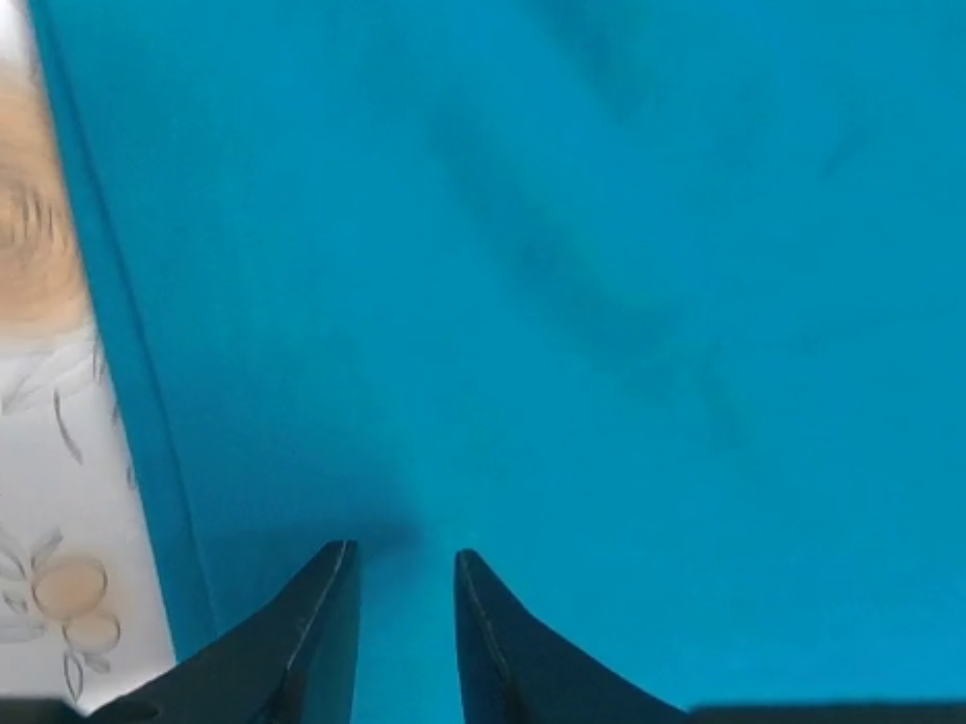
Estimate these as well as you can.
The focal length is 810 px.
* **forward distance from the gripper tips along the tool axis to the teal cloth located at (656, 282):** 5.4 cm
* **sideways move to the teal cloth:** right: 5.2 cm
